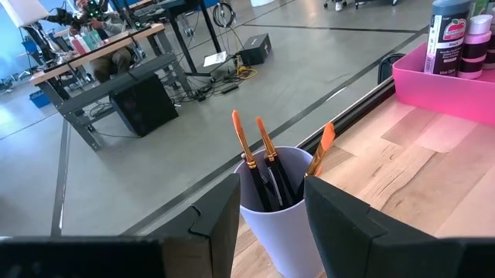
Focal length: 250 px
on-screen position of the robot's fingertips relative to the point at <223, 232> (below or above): above
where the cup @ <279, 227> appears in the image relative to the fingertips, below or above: below
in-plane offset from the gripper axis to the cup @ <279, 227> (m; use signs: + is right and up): 0.01, -0.08
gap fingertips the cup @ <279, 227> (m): 0.10
